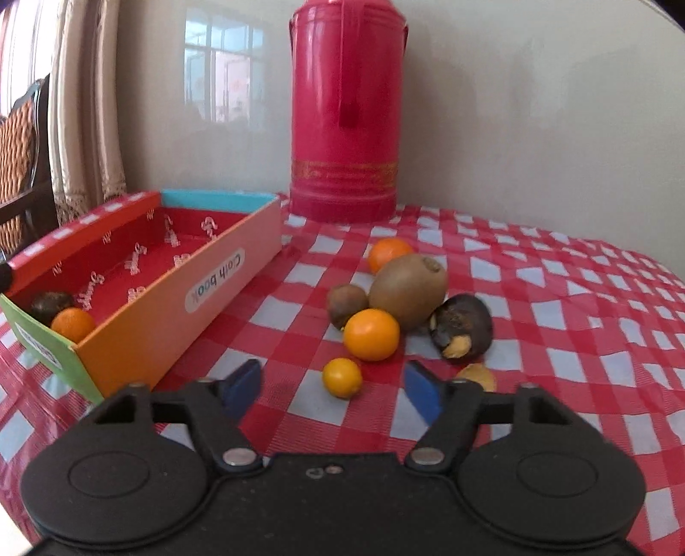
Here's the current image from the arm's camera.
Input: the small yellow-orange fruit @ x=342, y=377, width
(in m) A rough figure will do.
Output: 0.02 meters
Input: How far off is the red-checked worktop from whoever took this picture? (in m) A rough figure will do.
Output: 0.22 meters
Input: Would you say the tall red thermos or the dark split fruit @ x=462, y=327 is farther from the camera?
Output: the tall red thermos
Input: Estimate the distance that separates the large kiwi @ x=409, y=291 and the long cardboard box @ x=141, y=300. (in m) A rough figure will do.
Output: 0.15 meters
